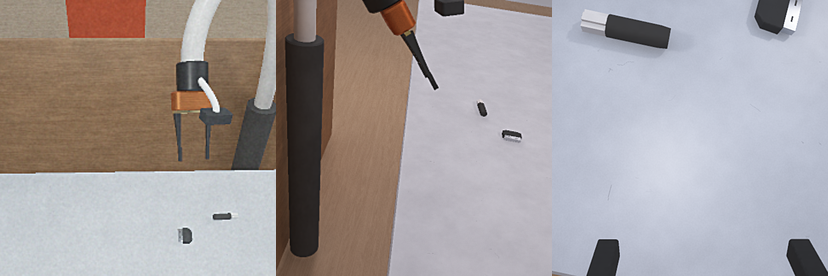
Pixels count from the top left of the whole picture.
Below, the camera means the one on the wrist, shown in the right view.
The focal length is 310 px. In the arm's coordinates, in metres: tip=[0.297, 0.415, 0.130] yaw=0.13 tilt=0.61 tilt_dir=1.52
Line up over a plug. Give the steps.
Plug: pixel (625, 28)
Where the gripper would land if lowered vertically: (677, 229)
Error right in the image ≈ -0.033 m
Error up in the image ≈ 0.119 m
Image right, in the arm's axes = (cos(yaw), sin(yaw)) = (cos(0.13), sin(0.13)) = (0.992, 0.130)
Image up, in the arm's axes = (-sin(yaw), cos(yaw)) = (-0.130, 0.992)
Move = error right * image right + error up * image up = -0.033 * (0.992, 0.130) + 0.119 * (-0.130, 0.992) = (-0.048, 0.114) m
New position = tip + move = (0.297, 0.415) + (-0.048, 0.114) = (0.249, 0.529) m
Distance to move = sqrt((-0.048)^2 + 0.114^2) = 0.124 m
Already lined up (within 0.02 m)? 0.124 >= 0.02, so no
